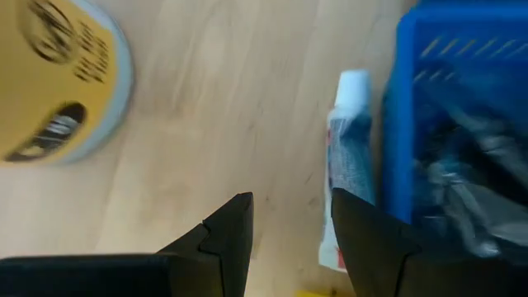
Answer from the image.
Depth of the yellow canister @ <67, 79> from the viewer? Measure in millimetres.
about 114 mm
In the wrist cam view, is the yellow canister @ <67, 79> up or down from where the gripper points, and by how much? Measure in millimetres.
46 mm up
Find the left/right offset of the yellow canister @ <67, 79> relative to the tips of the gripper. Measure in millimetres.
96 mm left
